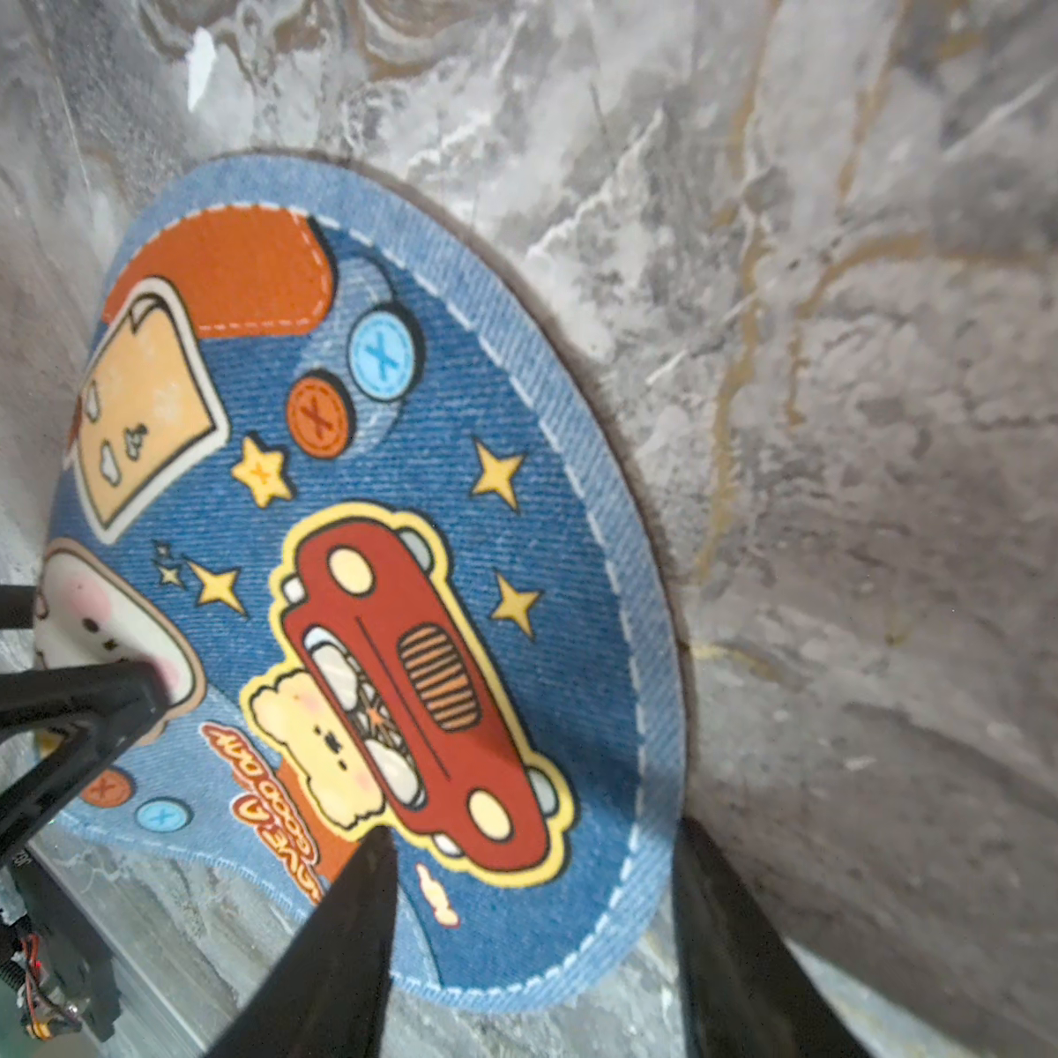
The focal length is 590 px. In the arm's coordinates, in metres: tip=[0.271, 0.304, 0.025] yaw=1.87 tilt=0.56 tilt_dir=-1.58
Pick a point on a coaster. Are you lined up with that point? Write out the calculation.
Coaster: pixel (352, 526)
Where the gripper would land: (575, 820)
Gap right in the image ~ -0.044 m
Gap up in the image ~ 0.043 m
Image right, in the arm's axes = (cos(yaw), sin(yaw)) = (cos(1.87), sin(1.87)) = (-0.295, 0.956)
Image up, in the arm's axes = (-sin(yaw), cos(yaw)) = (-0.956, -0.295)
Move = gap right * image right + gap up * image up = -0.044 * (-0.295, 0.956) + 0.043 * (-0.956, -0.295) = (-0.028, -0.055) m
Target = tip + move = (0.271, 0.304) + (-0.028, -0.055) = (0.243, 0.249) m
Length of the move = sqrt((-0.028)**2 + (-0.055)**2) = 0.062 m
Lined up (within 0.02 m)? 0.062 >= 0.02, so no
